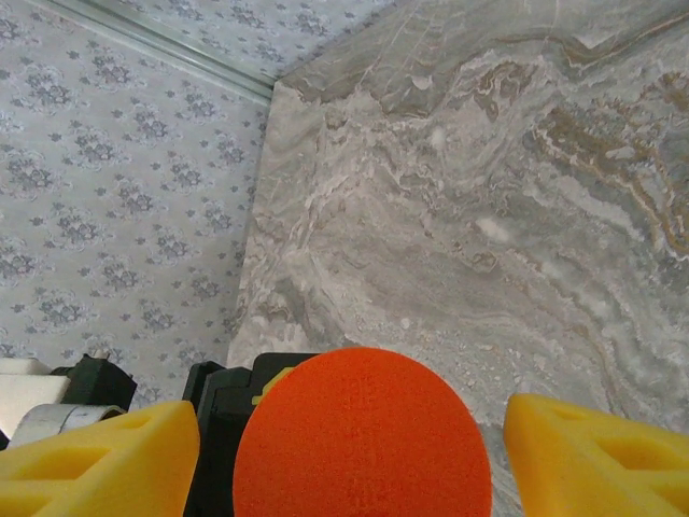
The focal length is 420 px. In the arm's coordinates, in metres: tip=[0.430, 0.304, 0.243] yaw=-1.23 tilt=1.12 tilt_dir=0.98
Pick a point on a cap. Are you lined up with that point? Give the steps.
Cap: at (362, 431)
Spot straight below the gripper: (350, 418)
Offset right in the image ≈ 0.009 m
Offset up in the image ≈ -0.002 m
Image right, in the arm's axes = (cos(yaw), sin(yaw)) = (cos(-1.23), sin(-1.23)) = (0.334, -0.942)
Image up, in the arm's axes = (-sin(yaw), cos(yaw)) = (0.942, 0.334)
Move = offset right × image right + offset up × image up = 0.009 × (0.334, -0.942) + (-0.002) × (0.942, 0.334) = (0.001, -0.009) m
New position = tip + move = (0.430, 0.304) + (0.001, -0.009) = (0.431, 0.295) m
Length of the move = √(0.001² + (-0.009)²) = 0.009 m
Lined up (within 0.02 m)? 0.009 < 0.02, so yes
